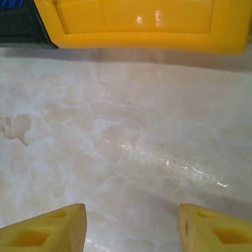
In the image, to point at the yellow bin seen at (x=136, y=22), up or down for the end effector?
Up
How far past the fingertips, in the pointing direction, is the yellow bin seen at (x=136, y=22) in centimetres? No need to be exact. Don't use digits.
Six centimetres
